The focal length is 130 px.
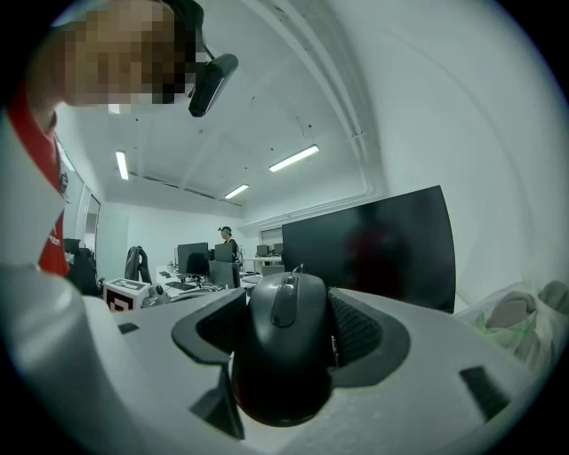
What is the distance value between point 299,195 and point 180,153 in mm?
3730

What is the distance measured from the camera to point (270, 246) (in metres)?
5.490

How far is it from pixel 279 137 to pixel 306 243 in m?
3.084

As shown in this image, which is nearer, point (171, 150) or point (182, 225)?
point (171, 150)

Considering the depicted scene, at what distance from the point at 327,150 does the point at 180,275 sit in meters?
3.966

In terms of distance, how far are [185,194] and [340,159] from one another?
18.108 feet

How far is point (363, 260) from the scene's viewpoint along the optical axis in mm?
394

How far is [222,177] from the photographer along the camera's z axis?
166.26 inches

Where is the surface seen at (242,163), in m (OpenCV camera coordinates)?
(-1.297, -1.780, 3.637)

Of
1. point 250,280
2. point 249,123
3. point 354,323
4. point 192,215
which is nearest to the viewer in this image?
point 354,323

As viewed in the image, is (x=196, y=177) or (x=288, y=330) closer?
(x=288, y=330)

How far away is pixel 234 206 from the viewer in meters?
6.076

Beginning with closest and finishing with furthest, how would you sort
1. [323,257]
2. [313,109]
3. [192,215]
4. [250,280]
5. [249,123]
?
[323,257], [250,280], [313,109], [249,123], [192,215]

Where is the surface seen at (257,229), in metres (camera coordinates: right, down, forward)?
(-1.325, 0.290, 6.026)

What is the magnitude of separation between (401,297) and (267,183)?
4.913 metres

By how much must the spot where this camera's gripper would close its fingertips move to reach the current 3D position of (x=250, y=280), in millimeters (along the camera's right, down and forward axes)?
(-401, 593, 1311)

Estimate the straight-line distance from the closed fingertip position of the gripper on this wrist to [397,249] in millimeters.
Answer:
406

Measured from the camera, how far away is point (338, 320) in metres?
0.082

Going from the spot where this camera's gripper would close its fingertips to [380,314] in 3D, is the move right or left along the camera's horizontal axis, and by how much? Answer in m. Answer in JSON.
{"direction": "right", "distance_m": 0.057}

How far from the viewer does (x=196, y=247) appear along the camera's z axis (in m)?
1.374

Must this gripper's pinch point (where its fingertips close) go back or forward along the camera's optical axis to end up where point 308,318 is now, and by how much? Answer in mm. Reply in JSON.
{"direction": "back", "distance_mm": 25}

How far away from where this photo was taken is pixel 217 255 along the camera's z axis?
1731 millimetres

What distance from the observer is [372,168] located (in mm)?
2892

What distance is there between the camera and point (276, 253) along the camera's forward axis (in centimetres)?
513.6

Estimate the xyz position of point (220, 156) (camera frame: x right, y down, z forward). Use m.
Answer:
(-1.818, -1.828, 3.229)

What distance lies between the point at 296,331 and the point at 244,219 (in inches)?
250.00

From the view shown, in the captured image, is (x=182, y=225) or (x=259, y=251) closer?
(x=182, y=225)
